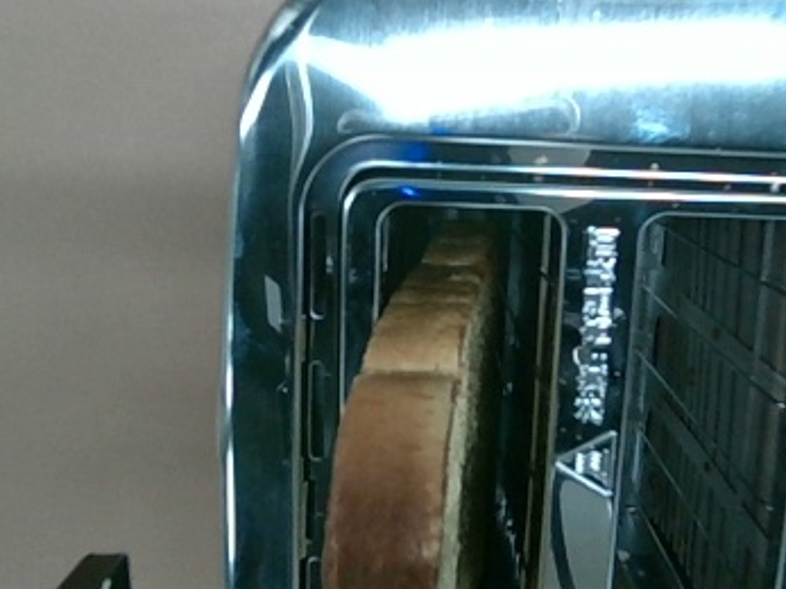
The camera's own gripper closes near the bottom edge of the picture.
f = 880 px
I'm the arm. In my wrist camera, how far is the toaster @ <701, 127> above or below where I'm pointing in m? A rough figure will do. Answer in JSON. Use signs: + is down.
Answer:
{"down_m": -0.08}
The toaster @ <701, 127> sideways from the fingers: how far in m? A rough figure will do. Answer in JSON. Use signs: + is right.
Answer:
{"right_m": 0.06}
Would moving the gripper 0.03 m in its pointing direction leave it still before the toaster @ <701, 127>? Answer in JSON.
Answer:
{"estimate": false}
